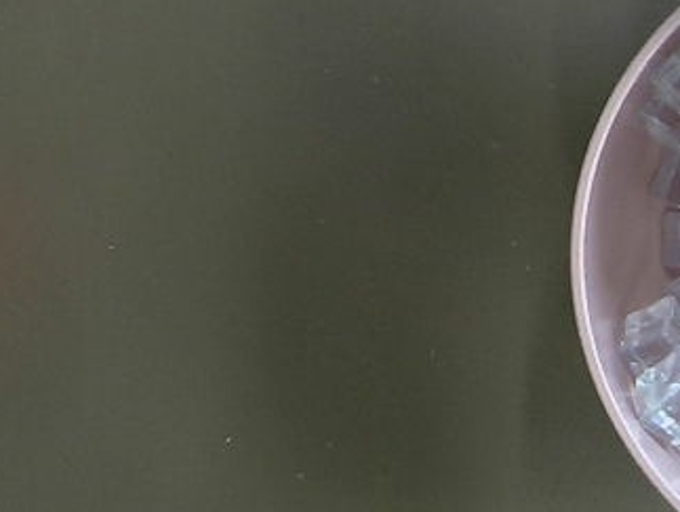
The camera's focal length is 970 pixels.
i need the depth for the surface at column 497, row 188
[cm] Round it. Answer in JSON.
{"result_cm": 37}

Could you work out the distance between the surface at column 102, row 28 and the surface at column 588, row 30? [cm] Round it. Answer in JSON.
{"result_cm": 19}

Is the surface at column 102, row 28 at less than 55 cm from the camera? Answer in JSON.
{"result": true}

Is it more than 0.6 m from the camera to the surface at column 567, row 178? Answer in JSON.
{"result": false}

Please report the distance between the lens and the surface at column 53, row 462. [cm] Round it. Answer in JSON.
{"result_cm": 40}

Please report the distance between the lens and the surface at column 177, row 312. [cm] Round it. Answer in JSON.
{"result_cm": 39}

